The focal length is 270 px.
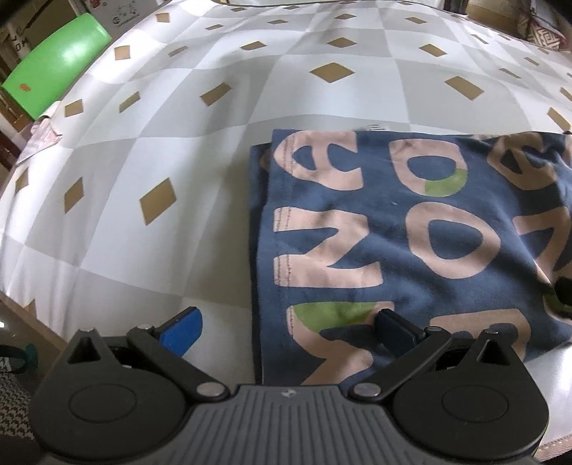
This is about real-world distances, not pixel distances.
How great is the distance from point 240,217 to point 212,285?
58 mm

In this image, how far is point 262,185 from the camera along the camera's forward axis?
0.204 meters

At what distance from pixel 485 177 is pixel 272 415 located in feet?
0.760

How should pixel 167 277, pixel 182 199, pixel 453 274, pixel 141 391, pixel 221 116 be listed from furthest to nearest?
pixel 221 116 > pixel 182 199 > pixel 167 277 > pixel 453 274 > pixel 141 391

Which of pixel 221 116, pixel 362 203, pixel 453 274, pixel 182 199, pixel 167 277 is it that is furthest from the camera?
pixel 221 116

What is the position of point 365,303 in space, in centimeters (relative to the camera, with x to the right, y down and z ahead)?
(4.7, 3.3, 15.4)

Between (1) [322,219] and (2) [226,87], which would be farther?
(2) [226,87]

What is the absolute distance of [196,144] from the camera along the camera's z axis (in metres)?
0.284

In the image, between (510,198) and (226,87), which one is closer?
(510,198)

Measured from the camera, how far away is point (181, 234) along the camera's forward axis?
0.226 meters

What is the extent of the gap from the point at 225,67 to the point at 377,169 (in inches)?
13.50

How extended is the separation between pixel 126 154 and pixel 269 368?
324 millimetres

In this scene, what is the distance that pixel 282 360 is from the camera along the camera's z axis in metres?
0.145

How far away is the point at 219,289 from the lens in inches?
7.35

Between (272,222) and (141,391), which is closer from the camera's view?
(141,391)

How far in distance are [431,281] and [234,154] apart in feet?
0.678

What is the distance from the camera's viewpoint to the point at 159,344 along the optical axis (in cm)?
8.1

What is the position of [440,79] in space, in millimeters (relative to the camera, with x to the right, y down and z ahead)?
(189, -210, 241)

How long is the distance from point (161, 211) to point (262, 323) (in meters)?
0.170

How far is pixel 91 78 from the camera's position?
0.371 metres

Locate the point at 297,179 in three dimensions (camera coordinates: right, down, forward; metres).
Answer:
(0.007, -0.052, 0.196)

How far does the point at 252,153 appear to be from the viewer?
223mm

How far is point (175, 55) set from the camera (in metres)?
0.411
